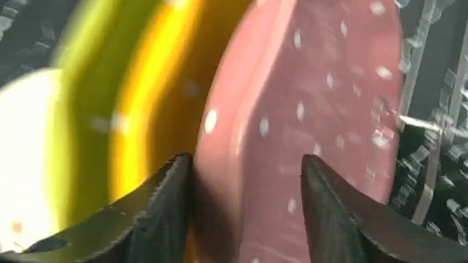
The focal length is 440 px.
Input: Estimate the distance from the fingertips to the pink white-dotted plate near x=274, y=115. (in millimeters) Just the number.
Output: 28
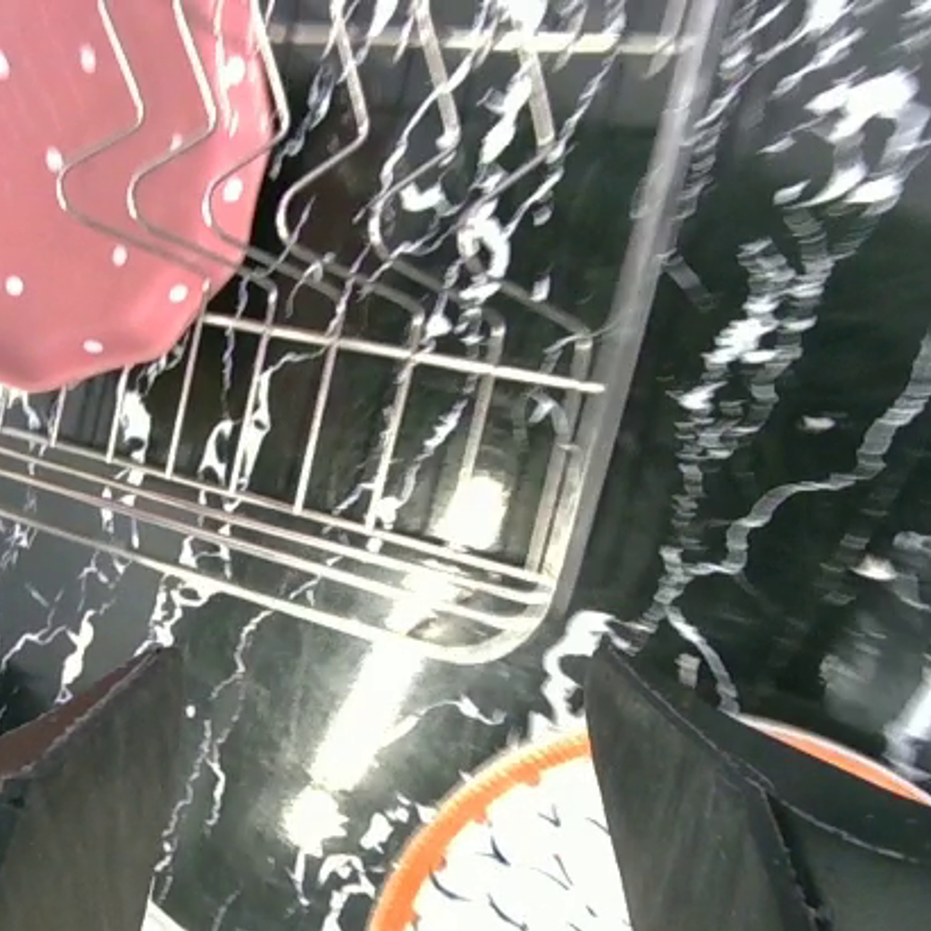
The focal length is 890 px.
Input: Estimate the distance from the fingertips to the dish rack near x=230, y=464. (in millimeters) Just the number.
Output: 230
